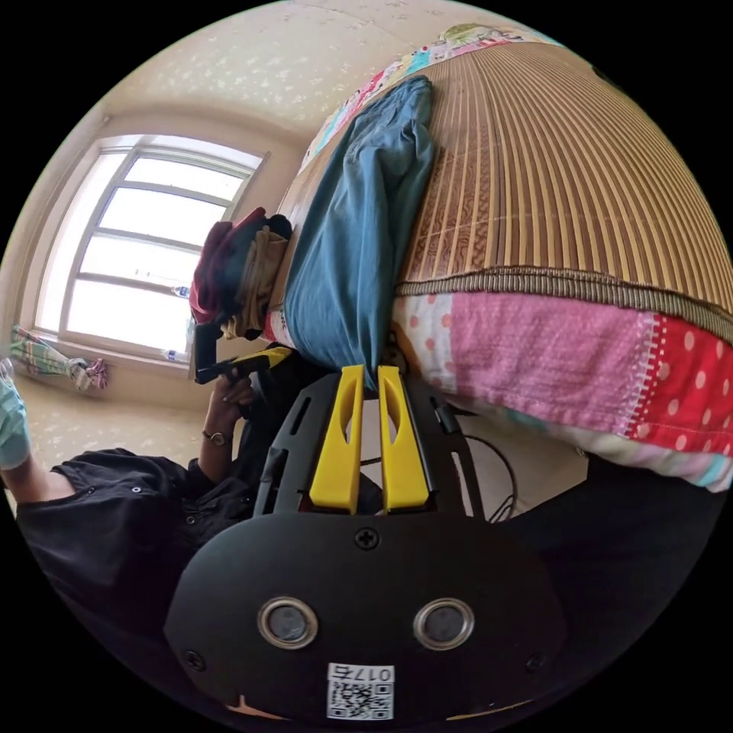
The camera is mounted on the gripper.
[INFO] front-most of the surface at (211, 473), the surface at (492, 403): the surface at (492, 403)
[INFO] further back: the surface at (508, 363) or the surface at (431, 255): the surface at (431, 255)
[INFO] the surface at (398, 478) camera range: 65 millimetres
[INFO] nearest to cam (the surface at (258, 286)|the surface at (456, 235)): the surface at (456, 235)
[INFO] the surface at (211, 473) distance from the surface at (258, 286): 448 millimetres
